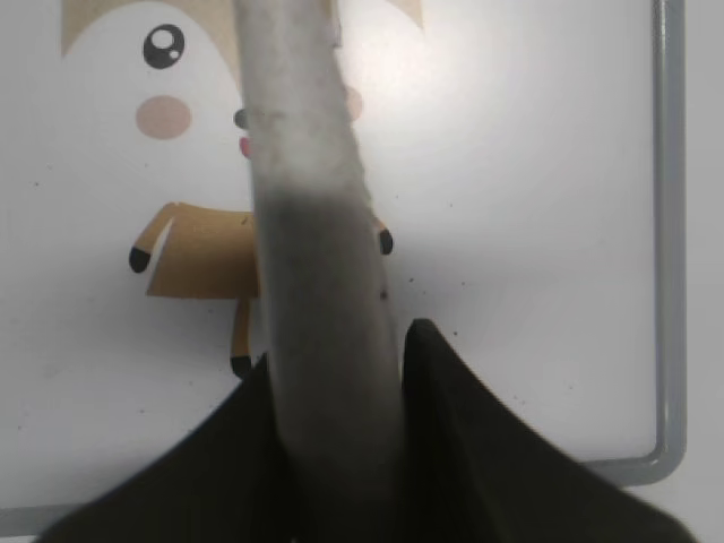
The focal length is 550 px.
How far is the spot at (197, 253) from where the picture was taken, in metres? 0.147 m
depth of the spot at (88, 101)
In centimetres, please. 14.2 cm
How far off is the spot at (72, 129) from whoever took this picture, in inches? 5.6 in
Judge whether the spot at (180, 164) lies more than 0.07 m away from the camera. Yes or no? yes
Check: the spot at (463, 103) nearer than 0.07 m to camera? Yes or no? no
